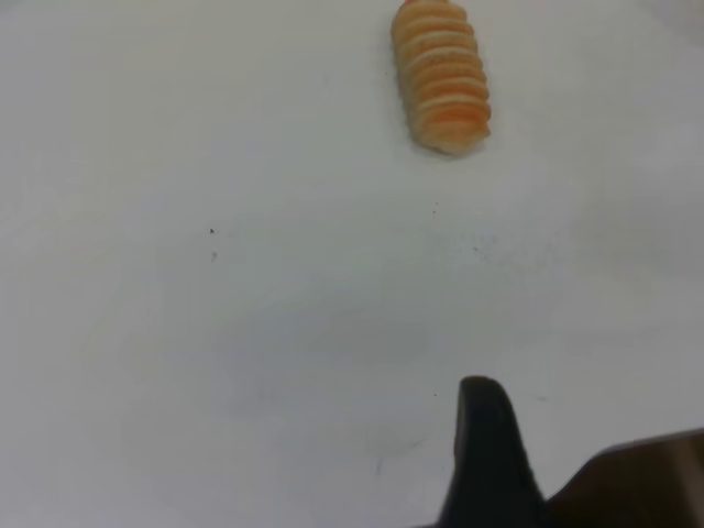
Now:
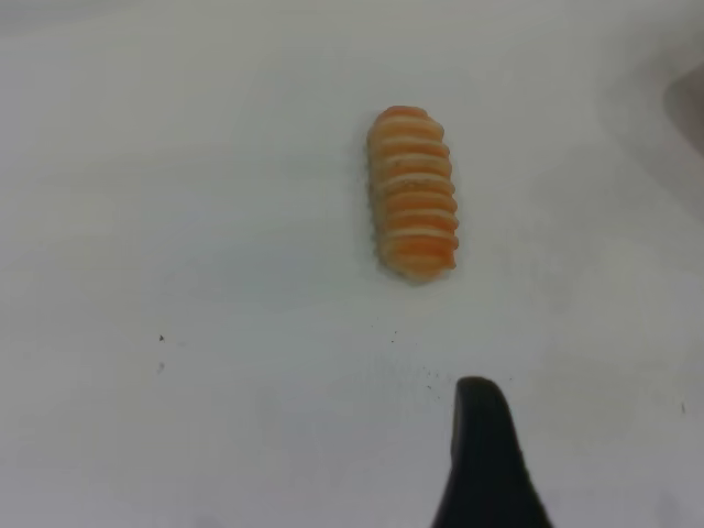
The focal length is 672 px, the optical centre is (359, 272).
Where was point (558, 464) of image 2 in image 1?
[615, 309]
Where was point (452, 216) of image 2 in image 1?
[482, 85]
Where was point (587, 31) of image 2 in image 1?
out of view
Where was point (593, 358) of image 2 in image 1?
[642, 207]
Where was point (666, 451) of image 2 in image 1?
out of view
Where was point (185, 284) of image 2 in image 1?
[228, 181]
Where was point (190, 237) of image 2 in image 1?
[230, 140]
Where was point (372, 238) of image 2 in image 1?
[404, 122]
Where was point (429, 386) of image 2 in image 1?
[475, 249]
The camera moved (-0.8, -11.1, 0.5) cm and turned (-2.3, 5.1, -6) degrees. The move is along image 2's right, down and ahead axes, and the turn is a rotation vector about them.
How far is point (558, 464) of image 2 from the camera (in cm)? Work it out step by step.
Same point in image 1: (615, 309)
Lens distortion: small
With the camera's turn undone = (615, 309) rotated by (2.3, -5.1, 6) degrees = (545, 304)
Disparity in y = 304 - 464 = -160 px
Pixels from centre = 304 - 272 = 32 px
Depth = (focal length * move down - pixels from centre * move ahead) / disparity = (672 * (-11.1) - 32 * 0.5) / (-160) = (-7459.2 - 16) / (-160) = -7475.2 / (-160) = 46.7 cm
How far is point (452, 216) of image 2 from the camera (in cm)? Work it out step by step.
Same point in image 1: (482, 85)
Lens distortion: small
With the camera's turn undone = (482, 85) rotated by (2.3, -5.1, 6) degrees = (442, 69)
Disparity in y = 69 - 216 = -147 px
Pixels from centre = 69 - 272 = -203 px
Depth = (focal length * move down - pixels from centre * move ahead) / disparity = (672 * (-11.1) - (-203) * 0.5) / (-147) = (-7459.2 - (-101.5)) / (-147) = -7357.7 / (-147) = 50.1 cm
